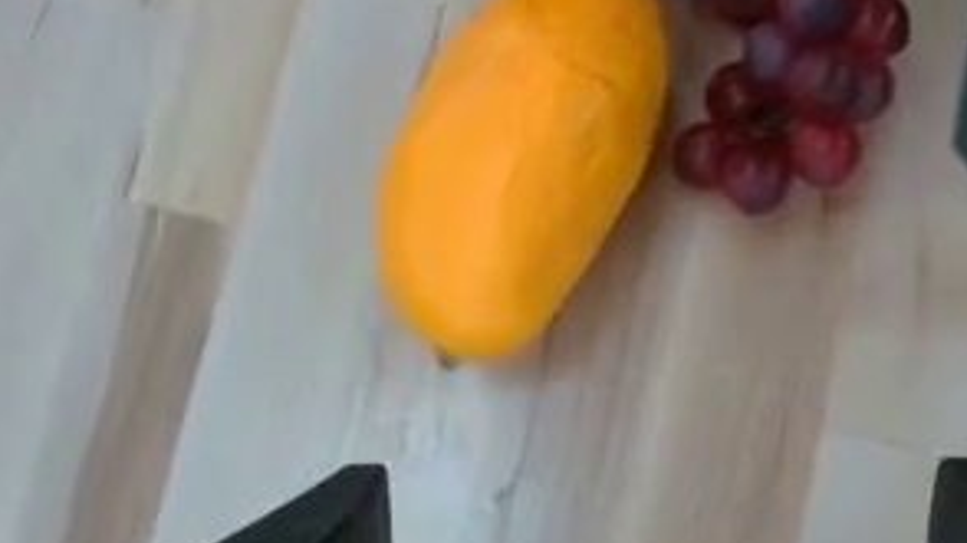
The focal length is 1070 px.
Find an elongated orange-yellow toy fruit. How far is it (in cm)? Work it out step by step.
Location: (524, 143)
Edge pixels: (419, 82), (626, 203)
Span in the image = sqrt((626 - 419)^2 + (203 - 82)^2) = 240 px
Actual span: about 6.0 cm
Distance = focal length * actual span / span in the image = 1070 * 6.0 / 240 = 26.8 cm
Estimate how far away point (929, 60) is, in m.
0.293
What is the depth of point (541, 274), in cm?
26.1
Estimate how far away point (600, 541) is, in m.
0.282
